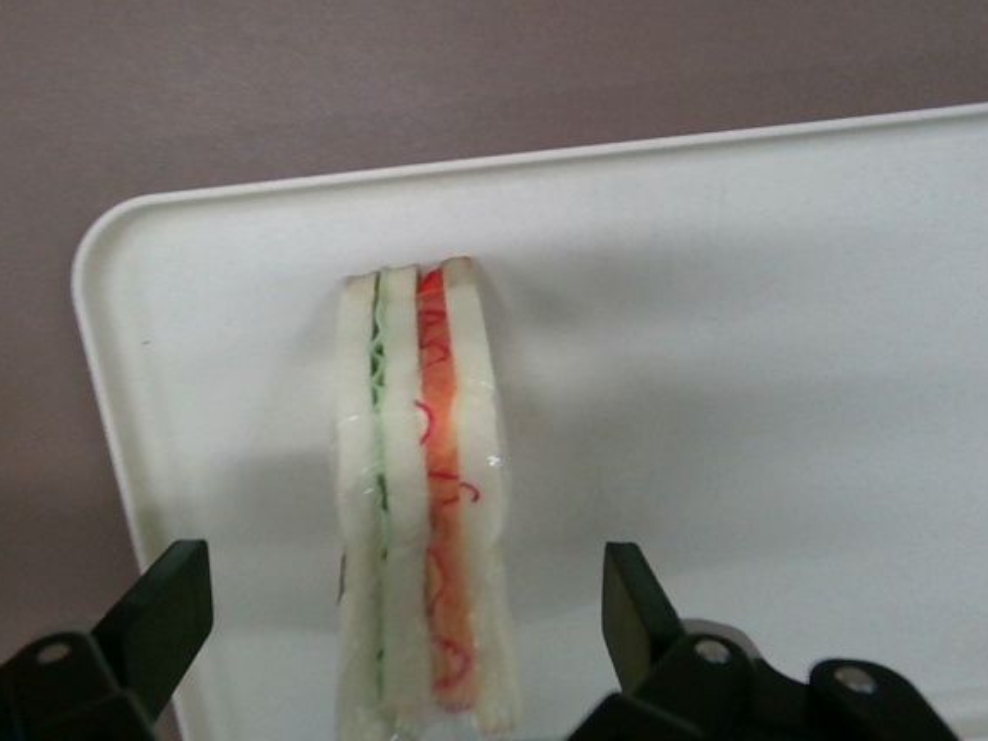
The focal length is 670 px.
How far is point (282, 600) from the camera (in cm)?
27.2
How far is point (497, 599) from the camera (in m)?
0.179
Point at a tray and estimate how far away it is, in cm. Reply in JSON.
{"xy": [732, 346], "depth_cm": 25.5}
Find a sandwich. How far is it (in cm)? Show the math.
Location: (421, 501)
Endpoints: (335, 499), (507, 499)
Size in the image = 507 - 335 = 172 px
Real size ≈ 5.0 cm
Depth = focal length · real size / size in the image = 670 · 5.0 / 172 = 19.5 cm
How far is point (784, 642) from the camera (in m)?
0.284
